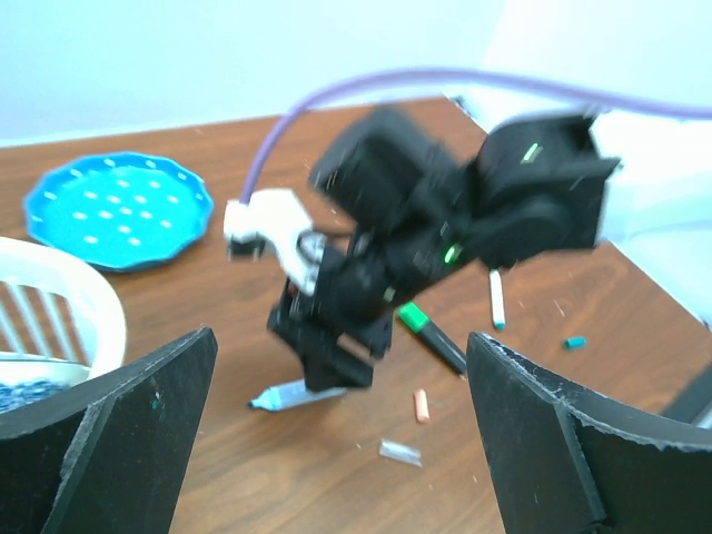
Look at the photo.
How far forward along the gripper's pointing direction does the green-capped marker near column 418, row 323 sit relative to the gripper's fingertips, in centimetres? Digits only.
21.7
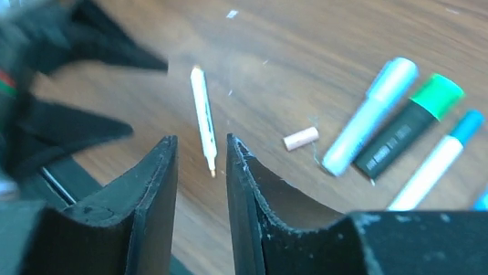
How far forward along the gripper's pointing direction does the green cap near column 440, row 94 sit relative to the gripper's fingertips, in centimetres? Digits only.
11.2
